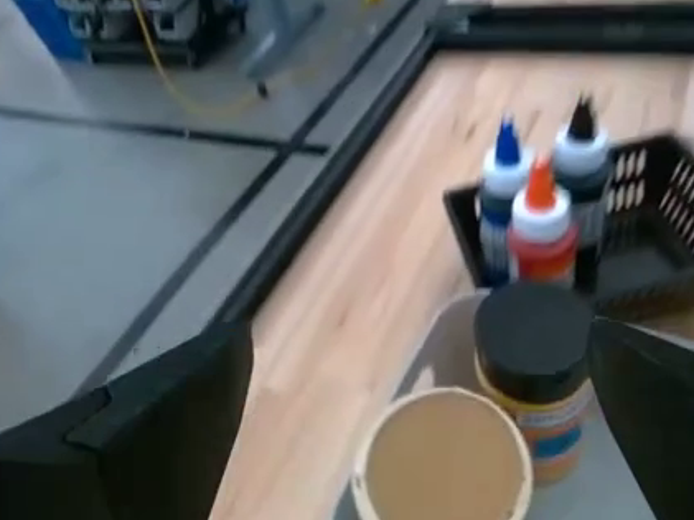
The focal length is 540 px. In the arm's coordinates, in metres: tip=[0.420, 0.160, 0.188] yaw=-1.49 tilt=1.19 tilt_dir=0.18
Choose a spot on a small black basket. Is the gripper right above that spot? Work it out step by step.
Small black basket: pixel (688, 241)
Where the gripper would land: (469, 510)
Gap right in the picture: about 0.151 m
Gap up in the picture: about 0.183 m
Picture right, in the arm's axes = (cos(yaw), sin(yaw)) = (cos(-1.49), sin(-1.49)) = (0.081, -0.997)
Picture up, in the arm's axes = (-sin(yaw), cos(yaw)) = (0.997, 0.081)
Move = gap right * picture right + gap up * picture up = 0.151 * (0.081, -0.997) + 0.183 * (0.997, 0.081) = (0.195, -0.136) m
New position = tip + move = (0.420, 0.160) + (0.195, -0.136) = (0.615, 0.024) m
Distance to move = sqrt(0.195^2 + (-0.136)^2) = 0.238 m
Lined up (within 0.02 m)? 0.238 >= 0.02, so no
